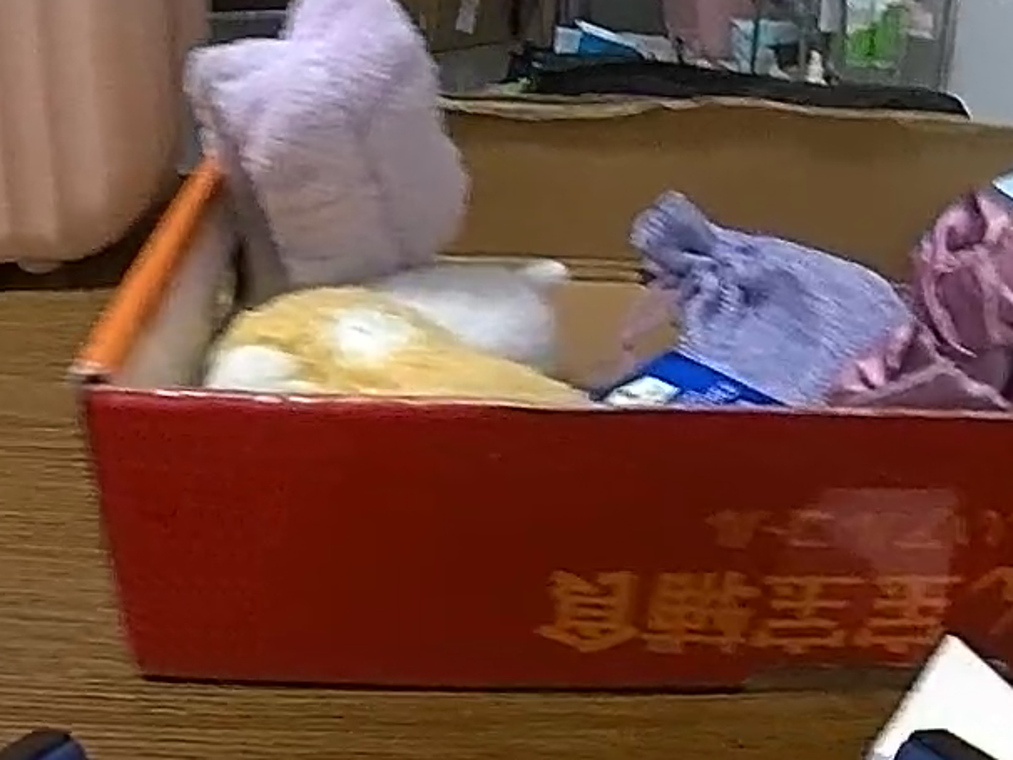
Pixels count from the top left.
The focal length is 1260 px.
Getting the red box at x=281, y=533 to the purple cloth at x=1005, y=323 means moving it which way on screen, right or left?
right
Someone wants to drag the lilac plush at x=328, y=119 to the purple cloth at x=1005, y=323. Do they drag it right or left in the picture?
right
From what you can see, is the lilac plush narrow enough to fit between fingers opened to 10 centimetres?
yes
